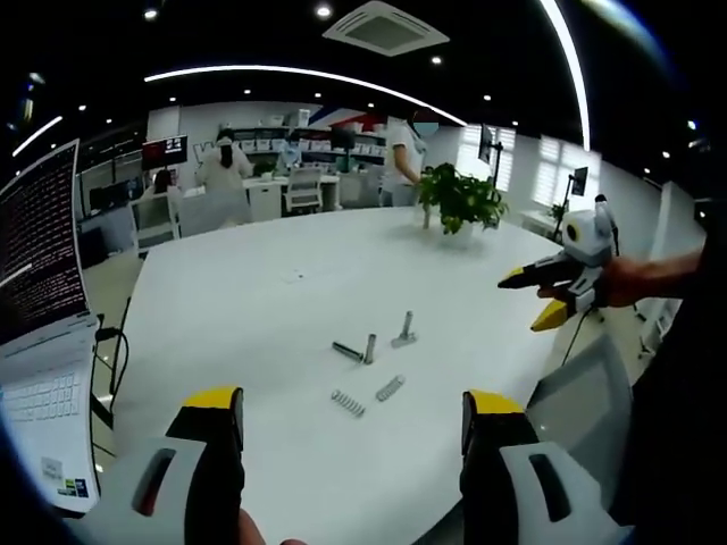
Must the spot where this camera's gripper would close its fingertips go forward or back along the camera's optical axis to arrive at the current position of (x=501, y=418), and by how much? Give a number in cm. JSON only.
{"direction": "back", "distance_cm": 4.9}

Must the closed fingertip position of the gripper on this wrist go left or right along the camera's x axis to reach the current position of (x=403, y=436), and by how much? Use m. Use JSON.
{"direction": "right", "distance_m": 0.058}

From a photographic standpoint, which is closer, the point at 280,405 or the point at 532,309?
the point at 280,405

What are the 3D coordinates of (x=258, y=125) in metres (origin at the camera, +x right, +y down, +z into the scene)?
(-2.293, -3.675, 4.347)

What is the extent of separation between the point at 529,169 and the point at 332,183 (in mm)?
4430

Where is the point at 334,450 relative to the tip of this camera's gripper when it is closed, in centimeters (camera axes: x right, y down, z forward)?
(-3.2, 14.8, 13.0)

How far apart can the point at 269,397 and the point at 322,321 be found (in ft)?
0.65

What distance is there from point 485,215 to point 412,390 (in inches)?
29.78

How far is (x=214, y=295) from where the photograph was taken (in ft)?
1.68

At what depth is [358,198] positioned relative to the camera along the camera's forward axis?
3323 mm

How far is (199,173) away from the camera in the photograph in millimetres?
1902

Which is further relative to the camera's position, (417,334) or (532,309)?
(532,309)

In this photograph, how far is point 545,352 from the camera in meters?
0.40

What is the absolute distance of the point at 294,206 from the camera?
9.810ft

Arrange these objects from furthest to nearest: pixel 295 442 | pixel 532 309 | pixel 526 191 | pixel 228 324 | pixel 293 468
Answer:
pixel 526 191 → pixel 532 309 → pixel 228 324 → pixel 295 442 → pixel 293 468

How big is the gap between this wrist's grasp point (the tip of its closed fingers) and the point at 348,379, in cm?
25.2

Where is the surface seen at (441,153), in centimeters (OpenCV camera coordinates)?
(226.3, -350.3, 551.3)

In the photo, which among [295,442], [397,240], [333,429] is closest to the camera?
[295,442]

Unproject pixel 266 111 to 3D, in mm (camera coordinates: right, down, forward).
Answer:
(-2172, -4111, 4360)

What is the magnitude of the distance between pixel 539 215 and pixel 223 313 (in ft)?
14.81

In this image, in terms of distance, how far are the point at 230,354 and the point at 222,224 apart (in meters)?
1.03

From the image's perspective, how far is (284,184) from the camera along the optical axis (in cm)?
281.4

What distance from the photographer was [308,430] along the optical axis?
0.27m

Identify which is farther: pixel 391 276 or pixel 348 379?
pixel 391 276

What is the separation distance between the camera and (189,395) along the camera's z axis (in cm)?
27.3

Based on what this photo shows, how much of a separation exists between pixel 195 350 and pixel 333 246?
0.58m

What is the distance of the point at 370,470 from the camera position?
22.3cm
